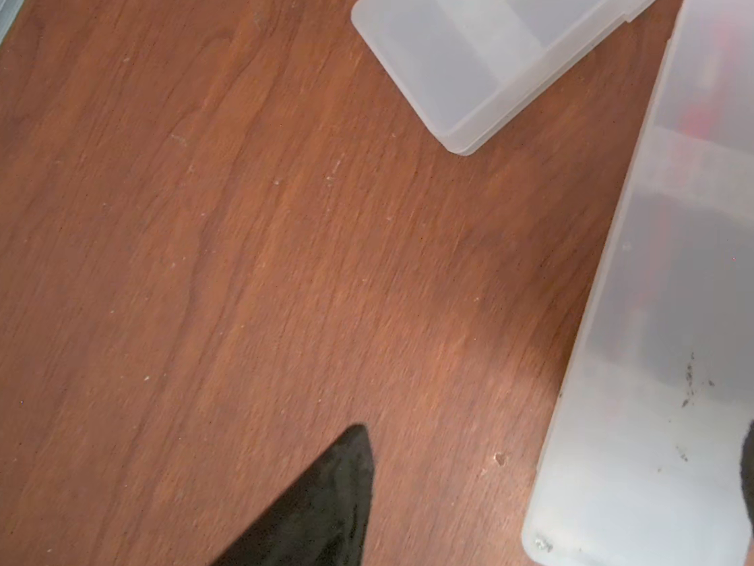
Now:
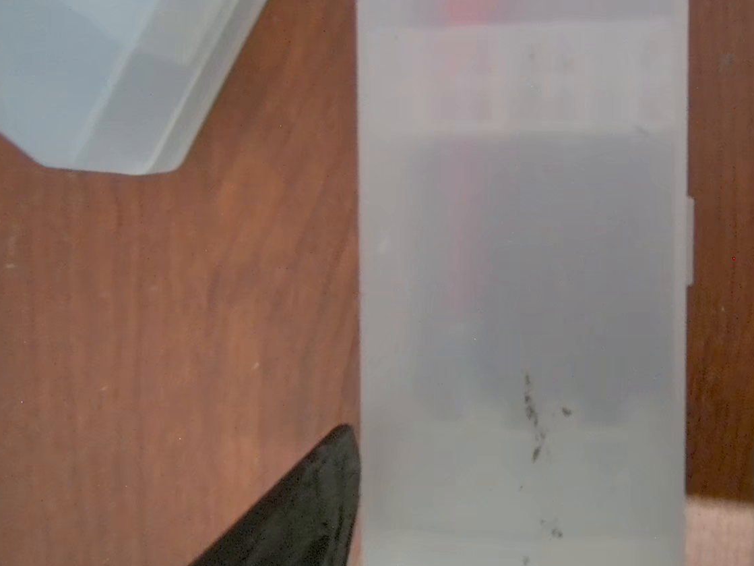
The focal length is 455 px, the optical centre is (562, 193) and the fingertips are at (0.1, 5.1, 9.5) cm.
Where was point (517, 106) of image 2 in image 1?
[721, 194]
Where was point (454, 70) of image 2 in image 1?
[690, 162]
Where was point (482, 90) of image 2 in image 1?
[703, 179]
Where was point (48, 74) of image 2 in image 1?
[445, 84]
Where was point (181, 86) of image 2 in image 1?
[503, 113]
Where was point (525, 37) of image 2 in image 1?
[734, 157]
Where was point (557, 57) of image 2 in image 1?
[750, 175]
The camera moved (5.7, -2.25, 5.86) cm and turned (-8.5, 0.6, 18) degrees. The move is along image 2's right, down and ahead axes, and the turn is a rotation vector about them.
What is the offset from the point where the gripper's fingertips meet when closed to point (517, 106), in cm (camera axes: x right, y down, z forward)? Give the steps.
Same point in image 1: (721, 194)
Lens distortion: small
Without the rotation = (721, 194) rotated by (8.5, -0.6, -18) degrees = (700, 78)
Shift in x = 700 − 517 = 183 px
Pixels from centre = 700 − 562 = 138 px
Depth = (focal length × move right − pixels from centre × move ahead) / shift = (455 × 5.7 − 138 × 5.86) / 183 = (2593.5 − 808.68) / 183 = 1784.82 / 183 = 9.8 cm
Right of the camera ≈ -1.0 cm
Down from the camera ≈ -1.7 cm
From the fingertips = (right, down, depth) − fingertips = (-1.0, -1.7, 9.8) − (0.1, 5.1, 9.5) = (-1.1, -6.8, 0.3) cm
Between the fingers? no
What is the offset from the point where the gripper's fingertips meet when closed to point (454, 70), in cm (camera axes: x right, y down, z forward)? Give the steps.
Same point in image 1: (690, 162)
Lens distortion: small
Without the rotation = (690, 162) rotated by (8.5, -0.6, -18) degrees = (661, 56)
Shift in x = 661 − 454 = 207 px
Pixels from centre = 661 − 562 = 99 px
Depth = (focal length × move right − pixels from centre × move ahead) / shift = (455 × 5.7 − 99 × 5.86) / 207 = (2593.5 − 580.14) / 207 = 2013.36 / 207 = 9.7 cm
Right of the camera ≈ -2.3 cm
Down from the camera ≈ -2.4 cm
From the fingertips = (right, down, depth) − fingertips = (-2.3, -2.4, 9.7) − (0.1, 5.1, 9.5) = (-2.4, -7.5, 0.2) cm
Between the fingers? no
